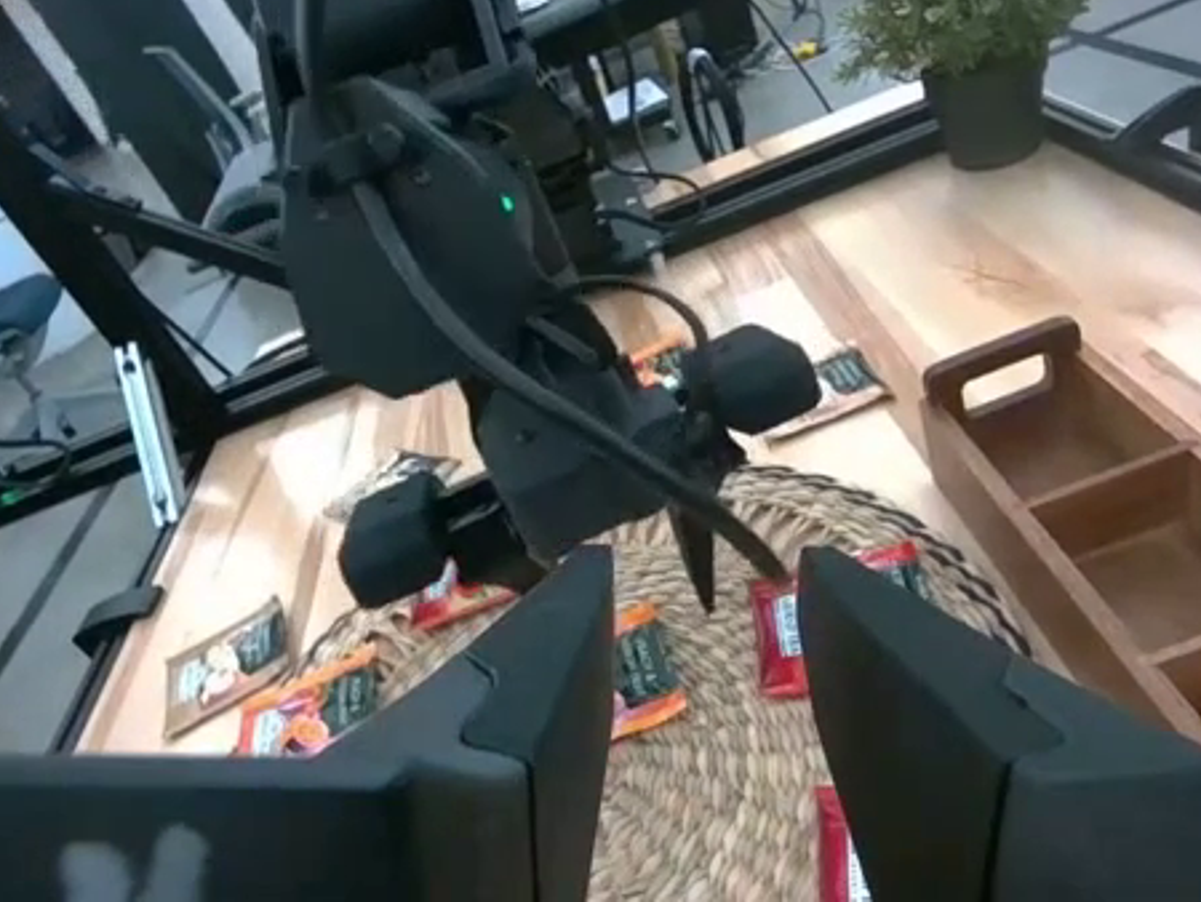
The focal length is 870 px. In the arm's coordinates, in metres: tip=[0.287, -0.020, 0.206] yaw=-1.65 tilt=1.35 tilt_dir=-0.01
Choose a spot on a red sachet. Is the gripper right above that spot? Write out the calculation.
Red sachet: pixel (831, 860)
Going straight down, the gripper lands: below the picture
Offset right in the picture ≈ -0.007 m
Offset up in the picture ≈ 0.077 m
Picture right, in the arm's axes = (cos(yaw), sin(yaw)) = (cos(-1.65), sin(-1.65)) = (-0.079, -0.997)
Picture up, in the arm's axes = (-sin(yaw), cos(yaw)) = (0.997, -0.079)
Move = offset right · picture right + offset up · picture up = -0.007 · (-0.079, -0.997) + 0.077 · (0.997, -0.079) = (0.077, 0.001) m
Goal = tip + move = (0.287, -0.020) + (0.077, 0.001) = (0.364, -0.019) m
Distance to move = √(0.077² + 0.001²) = 0.077 m
Lined up (within 0.02 m)? 0.077 ≥ 0.02, so no
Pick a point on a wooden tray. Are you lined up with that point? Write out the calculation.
Wooden tray: pixel (1170, 585)
Going straight down, the gripper lands: below the picture
Offset right in the picture ≈ 0.136 m
Offset up in the picture ≈ 0.152 m
Picture right, in the arm's axes = (cos(yaw), sin(yaw)) = (cos(-1.65), sin(-1.65)) = (-0.079, -0.997)
Picture up, in the arm's axes = (-sin(yaw), cos(yaw)) = (0.997, -0.079)
Move = offset right · picture right + offset up · picture up = 0.136 · (-0.079, -0.997) + 0.152 · (0.997, -0.079) = (0.141, -0.148) m
Goal = tip + move = (0.287, -0.020) + (0.141, -0.148) = (0.428, -0.168) m
Distance to move = √(0.141² + (-0.148)²) = 0.204 m
Lined up (within 0.02 m)? 0.204 ≥ 0.02, so no
